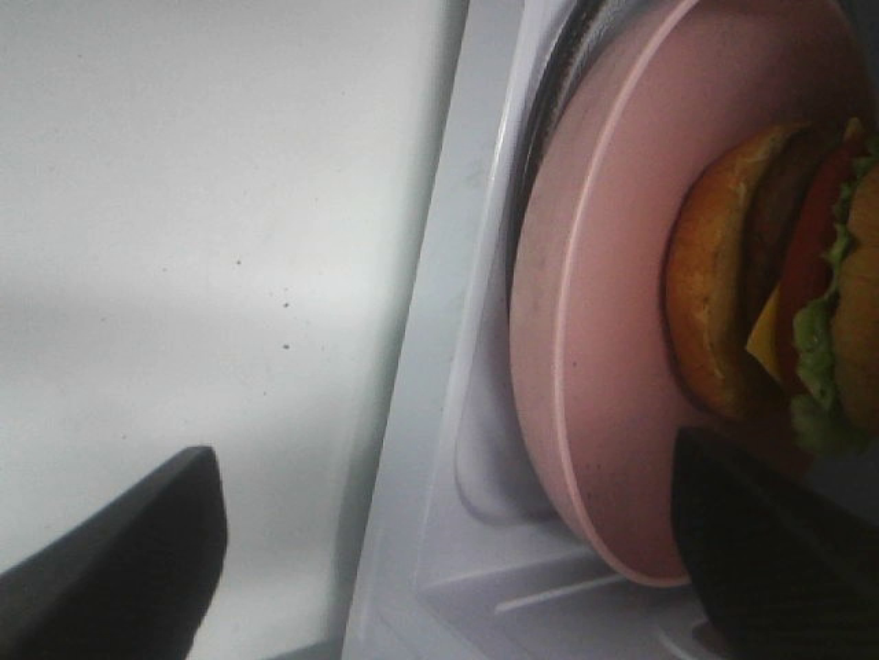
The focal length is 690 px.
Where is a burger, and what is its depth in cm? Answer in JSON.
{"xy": [773, 261], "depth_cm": 21.3}
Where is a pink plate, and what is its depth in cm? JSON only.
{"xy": [706, 72], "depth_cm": 23.4}
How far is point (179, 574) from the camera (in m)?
0.104
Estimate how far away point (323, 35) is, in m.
0.206
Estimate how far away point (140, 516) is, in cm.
8.8
